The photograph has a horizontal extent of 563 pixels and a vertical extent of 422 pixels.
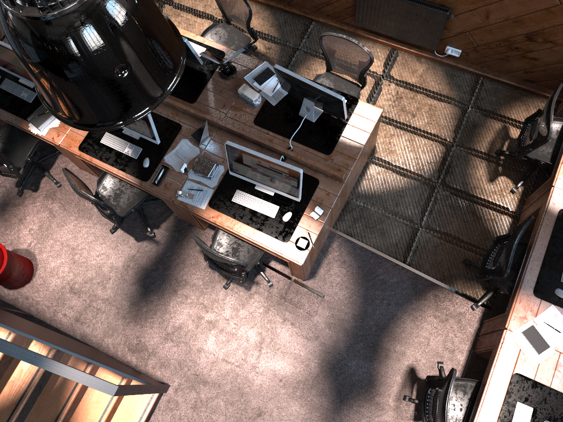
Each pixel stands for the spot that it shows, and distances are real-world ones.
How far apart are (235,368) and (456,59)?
419 centimetres

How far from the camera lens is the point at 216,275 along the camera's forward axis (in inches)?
200

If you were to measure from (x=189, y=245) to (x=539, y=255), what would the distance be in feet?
11.0

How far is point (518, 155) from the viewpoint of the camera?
15.6ft

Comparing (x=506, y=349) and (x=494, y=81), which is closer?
(x=506, y=349)

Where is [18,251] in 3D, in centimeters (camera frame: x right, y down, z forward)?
(-287, 45, 533)

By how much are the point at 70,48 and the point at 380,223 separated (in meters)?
4.32

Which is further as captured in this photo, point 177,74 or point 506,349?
point 506,349

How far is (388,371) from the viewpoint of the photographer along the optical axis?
15.2 ft

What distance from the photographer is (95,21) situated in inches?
43.9

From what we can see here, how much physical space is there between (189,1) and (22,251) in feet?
12.1

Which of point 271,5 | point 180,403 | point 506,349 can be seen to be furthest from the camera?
point 271,5

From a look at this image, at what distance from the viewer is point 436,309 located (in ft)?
15.7

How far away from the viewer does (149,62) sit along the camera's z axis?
4.18ft

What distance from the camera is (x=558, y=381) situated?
12.5 feet

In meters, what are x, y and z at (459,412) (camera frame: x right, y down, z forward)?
(1.48, 1.68, 4.05)

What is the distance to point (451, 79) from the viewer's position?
5.62 meters

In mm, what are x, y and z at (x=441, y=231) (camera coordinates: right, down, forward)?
(1652, 213, 5044)

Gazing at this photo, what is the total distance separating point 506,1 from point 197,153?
10.8 ft

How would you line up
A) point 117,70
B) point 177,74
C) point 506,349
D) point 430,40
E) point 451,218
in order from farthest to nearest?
1. point 430,40
2. point 451,218
3. point 506,349
4. point 177,74
5. point 117,70

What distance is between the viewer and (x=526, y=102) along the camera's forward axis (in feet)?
17.9

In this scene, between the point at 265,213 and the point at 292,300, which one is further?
the point at 292,300

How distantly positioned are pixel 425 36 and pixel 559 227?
2.52 m
